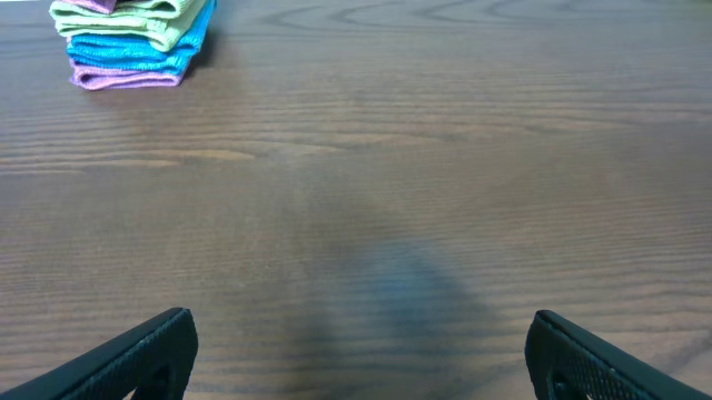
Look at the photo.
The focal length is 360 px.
Input: How much distance separates the camera from pixel (418, 372), in cm? Number only.
Output: 19.4
Input: Is pixel (514, 103) further back in the scene than pixel (610, 322)?
Output: Yes
Input: Between pixel (434, 121) and pixel (275, 291), which is at greater depth?
Output: pixel (434, 121)
Input: How far off is pixel (189, 256) from pixel (610, 322), in cm? Number only.
Output: 26.5
Input: If I'm looking through this camera, how far away is pixel (165, 306), in cm? Number only.
Output: 21.6
